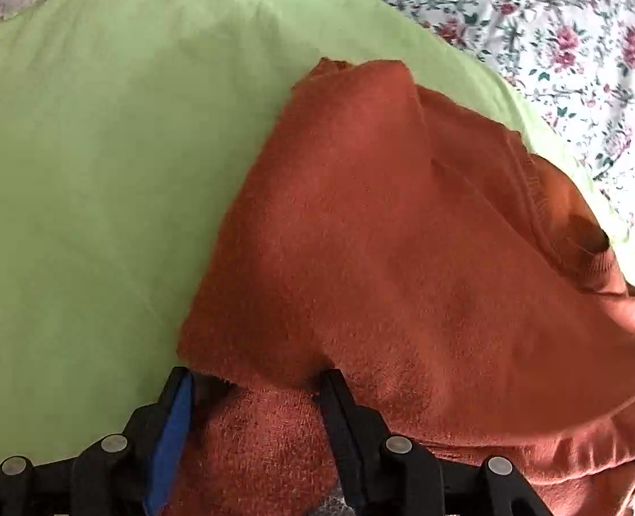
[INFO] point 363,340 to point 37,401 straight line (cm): 12.6
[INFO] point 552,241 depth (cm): 22.5
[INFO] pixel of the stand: not in view
